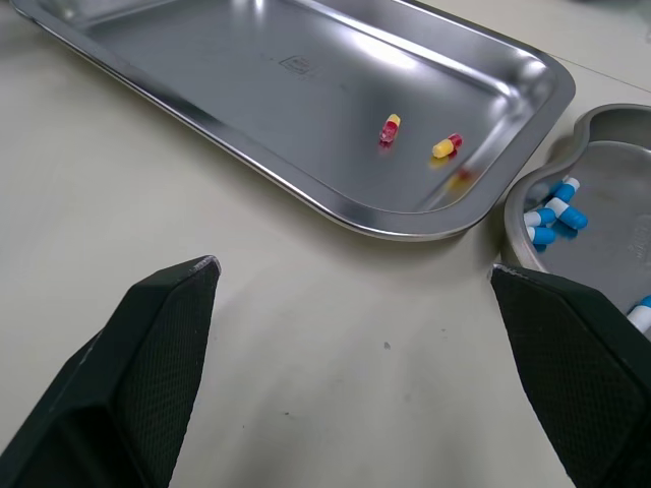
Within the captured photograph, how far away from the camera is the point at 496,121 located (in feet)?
0.809

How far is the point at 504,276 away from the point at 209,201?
0.426 feet

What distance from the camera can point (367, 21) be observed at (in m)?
0.303

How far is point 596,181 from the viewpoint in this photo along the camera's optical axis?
217 mm

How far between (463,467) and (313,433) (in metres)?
0.047

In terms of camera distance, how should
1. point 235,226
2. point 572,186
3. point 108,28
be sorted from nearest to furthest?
1. point 235,226
2. point 572,186
3. point 108,28

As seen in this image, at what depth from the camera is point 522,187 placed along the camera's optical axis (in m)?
0.169

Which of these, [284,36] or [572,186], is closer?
[572,186]

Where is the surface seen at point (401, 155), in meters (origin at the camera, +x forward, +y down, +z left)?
(0.216, -0.051, -0.042)

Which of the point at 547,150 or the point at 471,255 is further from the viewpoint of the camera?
the point at 547,150

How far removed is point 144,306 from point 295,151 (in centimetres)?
15.0

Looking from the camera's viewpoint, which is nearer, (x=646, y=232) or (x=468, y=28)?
(x=646, y=232)

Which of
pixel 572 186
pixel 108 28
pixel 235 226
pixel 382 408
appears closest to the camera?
pixel 382 408

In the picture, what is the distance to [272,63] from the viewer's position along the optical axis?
10.31 inches

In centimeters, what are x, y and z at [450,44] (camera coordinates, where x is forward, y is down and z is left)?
(27.7, -14.4, -8.9)

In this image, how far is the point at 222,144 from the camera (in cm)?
17.0

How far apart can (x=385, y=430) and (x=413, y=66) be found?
0.248 meters

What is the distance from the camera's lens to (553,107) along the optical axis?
0.702 ft

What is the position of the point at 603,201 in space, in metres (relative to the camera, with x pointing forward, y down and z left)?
(0.208, -0.025, -0.149)

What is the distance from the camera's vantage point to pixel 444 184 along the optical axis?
0.204m

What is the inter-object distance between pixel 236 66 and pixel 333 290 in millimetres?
177

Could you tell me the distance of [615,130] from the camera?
0.227 m

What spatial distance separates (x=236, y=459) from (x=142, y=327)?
0.234 feet
